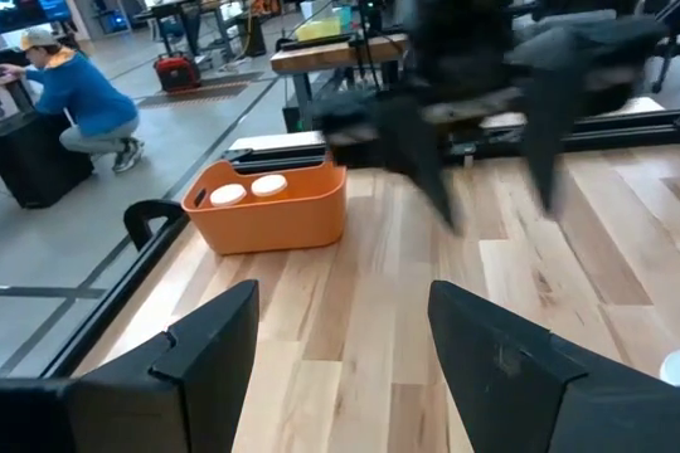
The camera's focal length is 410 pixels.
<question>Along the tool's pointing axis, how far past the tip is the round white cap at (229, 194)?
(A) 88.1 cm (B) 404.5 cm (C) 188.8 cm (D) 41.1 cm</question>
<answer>D</answer>
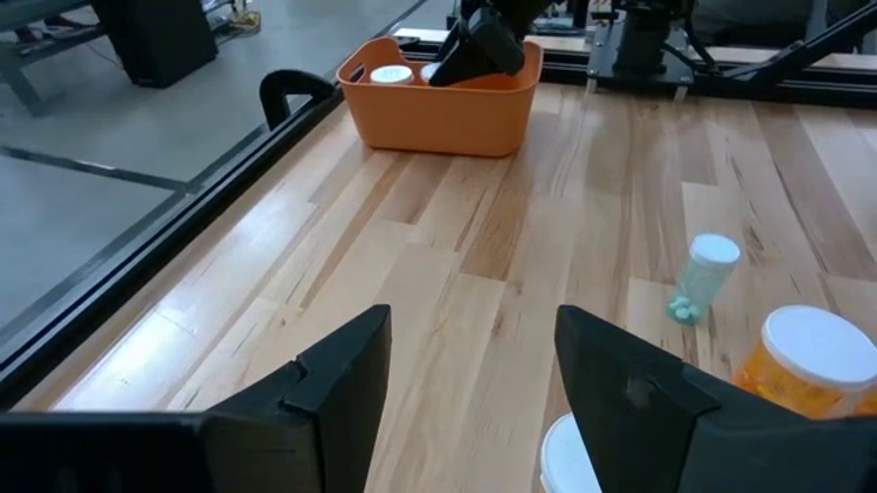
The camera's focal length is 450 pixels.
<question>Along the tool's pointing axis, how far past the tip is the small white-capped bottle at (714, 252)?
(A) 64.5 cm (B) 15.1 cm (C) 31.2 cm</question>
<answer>B</answer>
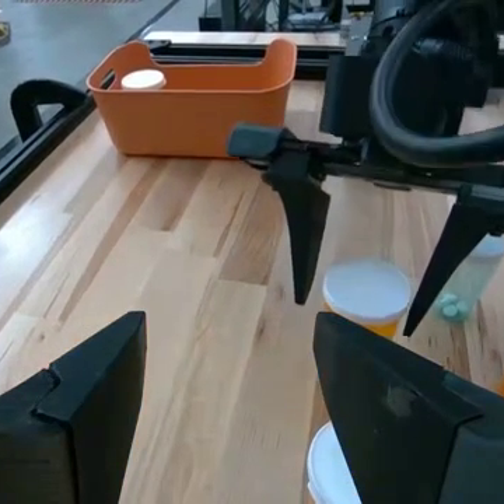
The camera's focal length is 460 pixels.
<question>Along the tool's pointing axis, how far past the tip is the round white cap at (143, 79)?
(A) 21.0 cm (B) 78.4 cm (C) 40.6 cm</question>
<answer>C</answer>
